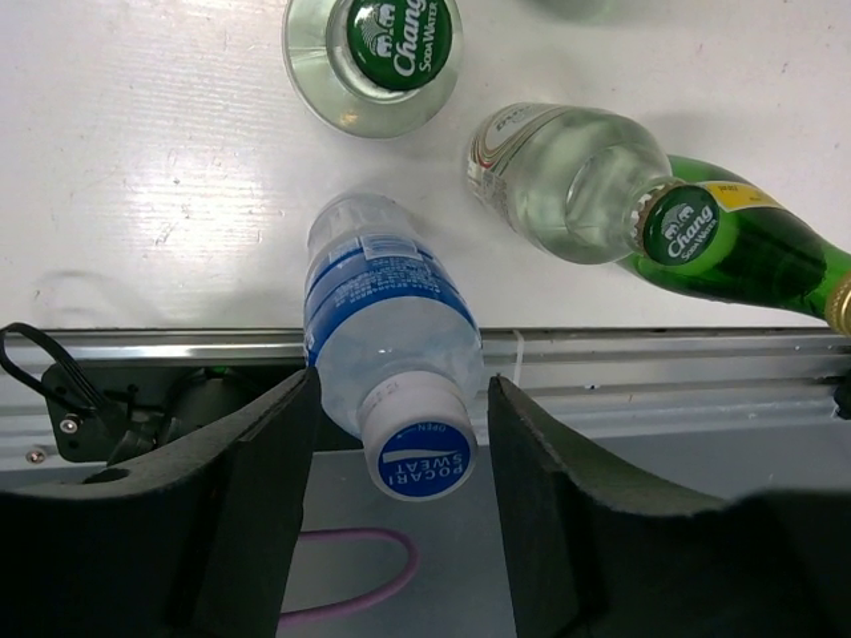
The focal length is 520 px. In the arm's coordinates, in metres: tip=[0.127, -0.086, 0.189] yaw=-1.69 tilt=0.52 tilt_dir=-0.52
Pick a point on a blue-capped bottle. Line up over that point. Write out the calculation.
Blue-capped bottle: at (391, 332)
Going straight down, the gripper lands at: (403, 384)
Error right in the image ≈ 0.000 m
Error up in the image ≈ 0.007 m
Image right, in the arm's axes = (cos(yaw), sin(yaw)) = (cos(-1.69), sin(-1.69)) = (-0.119, -0.993)
Image up, in the arm's axes = (-sin(yaw), cos(yaw)) = (0.993, -0.119)
Move = error right · image right + error up · image up = 0.000 · (-0.119, -0.993) + 0.007 · (0.993, -0.119) = (0.007, -0.001) m
Goal = tip + move = (0.127, -0.086) + (0.007, -0.001) = (0.134, -0.087) m
Length of the move = √(0.007² + (-0.001)²) = 0.007 m
Already lined up (within 0.02 m)? 0.007 < 0.02, so yes
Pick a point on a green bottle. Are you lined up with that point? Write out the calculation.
Green bottle: at (763, 258)
Going straight down, the gripper lands at: (403, 384)
Error right in the image ≈ 0.157 m
Error up in the image ≈ 0.018 m
Image right, in the arm's axes = (cos(yaw), sin(yaw)) = (cos(-1.69), sin(-1.69)) = (-0.119, -0.993)
Image up, in the arm's axes = (-sin(yaw), cos(yaw)) = (0.993, -0.119)
Move = error right · image right + error up · image up = 0.157 · (-0.119, -0.993) + 0.018 · (0.993, -0.119) = (-0.001, -0.158) m
Goal = tip + move = (0.127, -0.086) + (-0.001, -0.158) = (0.126, -0.244) m
Length of the move = √((-0.001)² + (-0.158)²) = 0.158 m
Lined up (within 0.02 m)? 0.158 ≥ 0.02, so no
